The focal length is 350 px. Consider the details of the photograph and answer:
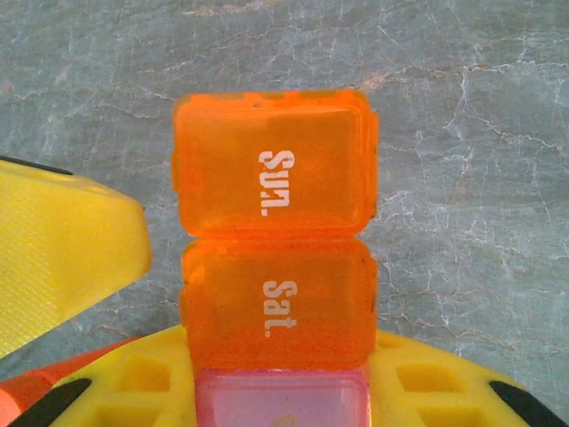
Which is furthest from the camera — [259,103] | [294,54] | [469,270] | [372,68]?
[294,54]

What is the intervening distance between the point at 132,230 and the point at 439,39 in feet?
0.820

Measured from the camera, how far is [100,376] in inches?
2.51

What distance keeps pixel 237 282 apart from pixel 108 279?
2.7cm

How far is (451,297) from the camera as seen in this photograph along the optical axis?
214mm

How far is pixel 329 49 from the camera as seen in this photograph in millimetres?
264

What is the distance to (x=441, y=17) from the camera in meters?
0.242

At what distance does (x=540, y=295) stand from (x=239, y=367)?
0.674 feet

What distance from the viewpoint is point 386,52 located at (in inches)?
9.84

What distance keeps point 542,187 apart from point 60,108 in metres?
0.412

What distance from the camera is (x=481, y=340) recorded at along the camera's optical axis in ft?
0.677

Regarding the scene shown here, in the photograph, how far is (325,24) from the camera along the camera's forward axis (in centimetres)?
26.8

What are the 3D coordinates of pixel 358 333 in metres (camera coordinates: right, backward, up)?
(0.015, -0.071, -0.025)

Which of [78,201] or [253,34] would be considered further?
[253,34]

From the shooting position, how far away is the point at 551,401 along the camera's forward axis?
0.192 metres

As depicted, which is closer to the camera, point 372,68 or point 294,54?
point 372,68

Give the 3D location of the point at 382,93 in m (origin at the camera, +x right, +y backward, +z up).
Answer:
(0.067, -0.246, 0.083)
